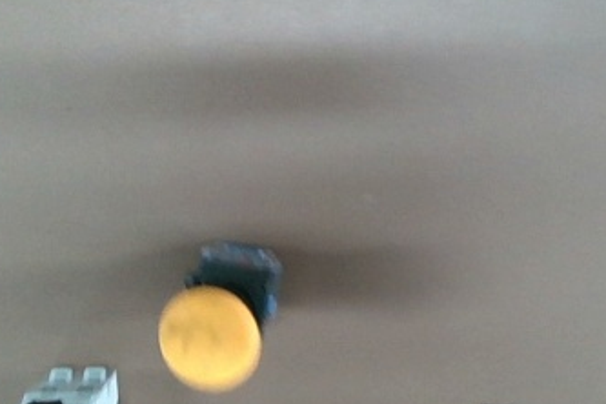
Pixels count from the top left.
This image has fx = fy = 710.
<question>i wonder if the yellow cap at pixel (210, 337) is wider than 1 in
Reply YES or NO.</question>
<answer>YES</answer>
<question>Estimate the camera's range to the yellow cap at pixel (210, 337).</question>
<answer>26.7 cm</answer>
